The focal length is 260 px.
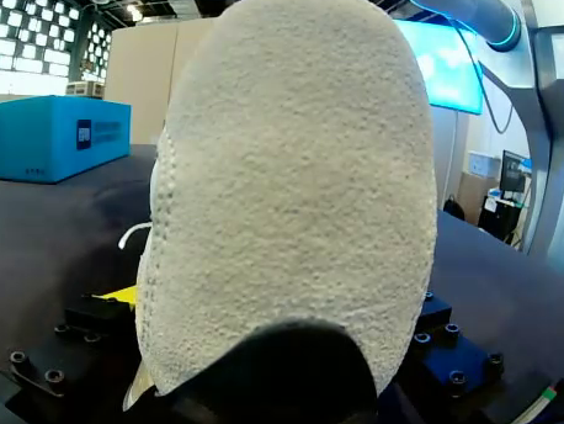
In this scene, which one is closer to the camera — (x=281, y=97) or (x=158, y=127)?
(x=281, y=97)

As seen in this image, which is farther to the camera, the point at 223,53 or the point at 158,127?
the point at 158,127

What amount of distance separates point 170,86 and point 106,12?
213.75 inches

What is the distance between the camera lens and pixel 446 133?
211.2 centimetres

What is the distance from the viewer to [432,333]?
0.218 ft

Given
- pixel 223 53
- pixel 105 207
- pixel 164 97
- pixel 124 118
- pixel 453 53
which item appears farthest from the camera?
pixel 164 97

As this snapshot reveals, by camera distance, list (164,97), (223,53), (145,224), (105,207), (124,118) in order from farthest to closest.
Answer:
(164,97) > (124,118) > (105,207) > (145,224) > (223,53)

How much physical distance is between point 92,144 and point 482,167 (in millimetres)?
3156

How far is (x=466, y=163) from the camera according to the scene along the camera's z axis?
2426 mm

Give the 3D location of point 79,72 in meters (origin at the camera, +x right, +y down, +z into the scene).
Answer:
(-4.911, -3.305, 4.213)

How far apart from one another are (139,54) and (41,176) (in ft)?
8.049

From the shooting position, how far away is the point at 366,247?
0.047m

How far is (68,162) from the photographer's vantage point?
320mm

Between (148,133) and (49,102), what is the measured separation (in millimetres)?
2255

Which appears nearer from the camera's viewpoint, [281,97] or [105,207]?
[281,97]

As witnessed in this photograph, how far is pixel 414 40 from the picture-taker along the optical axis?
1428 mm

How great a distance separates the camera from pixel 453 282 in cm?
17.8

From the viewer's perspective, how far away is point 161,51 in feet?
6.389

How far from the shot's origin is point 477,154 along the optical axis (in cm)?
224.0

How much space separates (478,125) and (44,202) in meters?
3.283

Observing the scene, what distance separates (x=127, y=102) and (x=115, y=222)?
2.562m

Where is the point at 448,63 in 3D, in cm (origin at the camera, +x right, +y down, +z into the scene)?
(124.5, -101.4, 137.0)

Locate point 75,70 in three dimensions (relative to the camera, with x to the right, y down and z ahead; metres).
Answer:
(-4.976, -3.314, 4.122)
